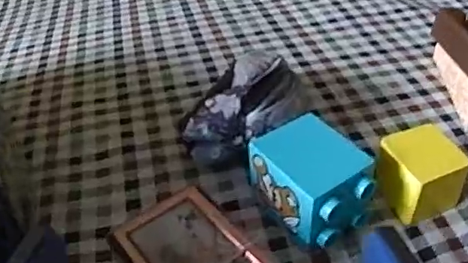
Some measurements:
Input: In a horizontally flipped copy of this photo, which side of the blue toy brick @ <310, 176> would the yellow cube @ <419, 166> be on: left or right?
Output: Left.
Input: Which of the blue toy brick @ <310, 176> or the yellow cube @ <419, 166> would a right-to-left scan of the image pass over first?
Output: The yellow cube.
